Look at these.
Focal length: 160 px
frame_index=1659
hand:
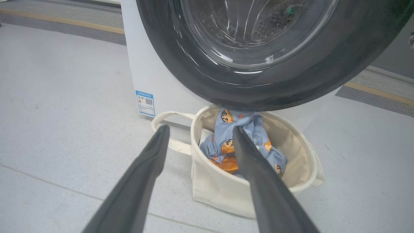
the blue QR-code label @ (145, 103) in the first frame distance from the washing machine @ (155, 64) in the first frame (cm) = 19.0
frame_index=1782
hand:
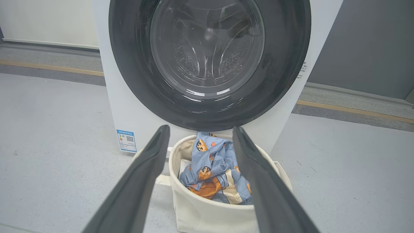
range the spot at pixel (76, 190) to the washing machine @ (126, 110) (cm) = 35.4
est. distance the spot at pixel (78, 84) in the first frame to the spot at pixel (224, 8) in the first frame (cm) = 85.1
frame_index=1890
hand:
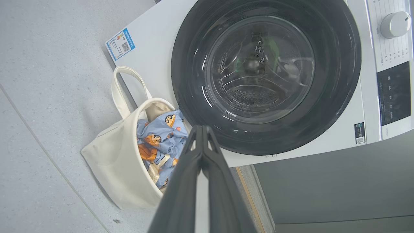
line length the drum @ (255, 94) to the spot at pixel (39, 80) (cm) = 63.8
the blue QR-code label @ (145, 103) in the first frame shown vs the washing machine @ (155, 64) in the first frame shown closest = washing machine
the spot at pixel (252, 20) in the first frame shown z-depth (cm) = 39.5
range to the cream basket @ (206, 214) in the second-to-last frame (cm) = 42.3
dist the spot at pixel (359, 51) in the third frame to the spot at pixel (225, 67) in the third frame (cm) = 36.1
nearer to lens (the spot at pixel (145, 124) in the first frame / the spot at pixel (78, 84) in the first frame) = spot at pixel (145, 124) in the first frame
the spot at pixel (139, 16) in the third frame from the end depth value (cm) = 40.5
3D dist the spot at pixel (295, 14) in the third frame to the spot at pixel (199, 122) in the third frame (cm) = 41.8
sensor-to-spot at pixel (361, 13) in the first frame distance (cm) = 29.1
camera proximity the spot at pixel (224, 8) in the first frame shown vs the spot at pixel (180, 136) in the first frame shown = spot at pixel (224, 8) in the first frame shown
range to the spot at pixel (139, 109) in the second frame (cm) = 57.0
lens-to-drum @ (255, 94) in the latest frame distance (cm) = 53.5
